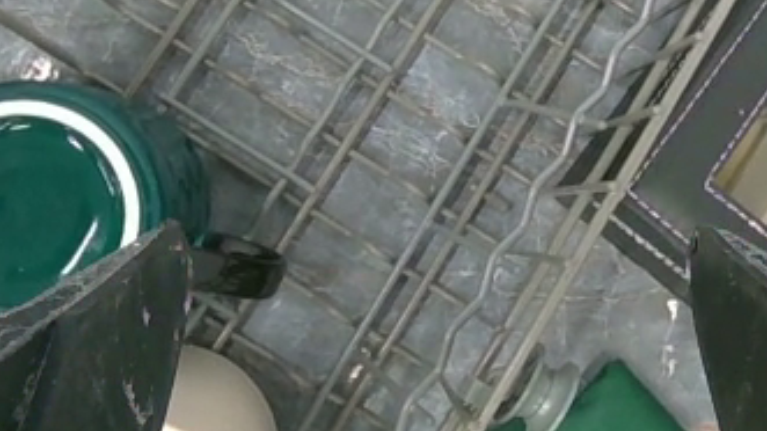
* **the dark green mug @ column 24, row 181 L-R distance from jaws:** 12.3 cm left
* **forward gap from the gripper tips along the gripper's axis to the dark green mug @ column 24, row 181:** 8.0 cm
